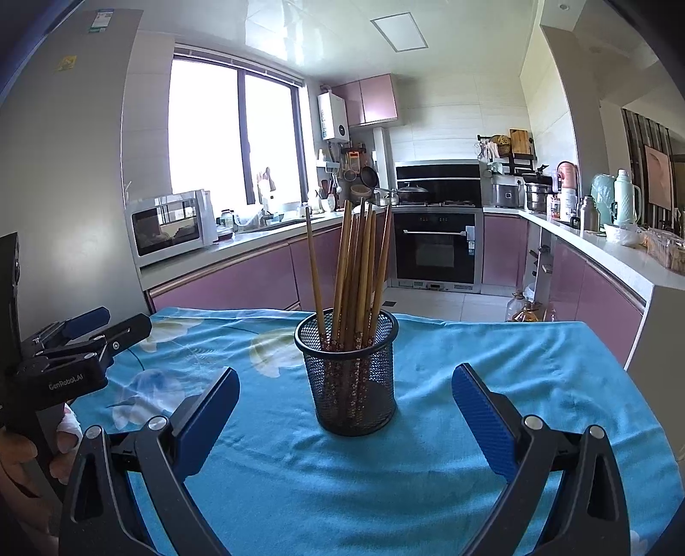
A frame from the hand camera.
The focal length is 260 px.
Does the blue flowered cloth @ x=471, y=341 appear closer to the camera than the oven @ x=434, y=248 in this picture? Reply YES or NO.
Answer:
YES
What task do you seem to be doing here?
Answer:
Handling chopsticks at a table
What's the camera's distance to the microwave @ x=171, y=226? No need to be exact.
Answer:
0.8 metres
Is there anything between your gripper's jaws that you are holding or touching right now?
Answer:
No, the jaws are open and don't appear to be holding or touching anything.
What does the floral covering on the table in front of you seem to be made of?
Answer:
It seems to be made of fabric.
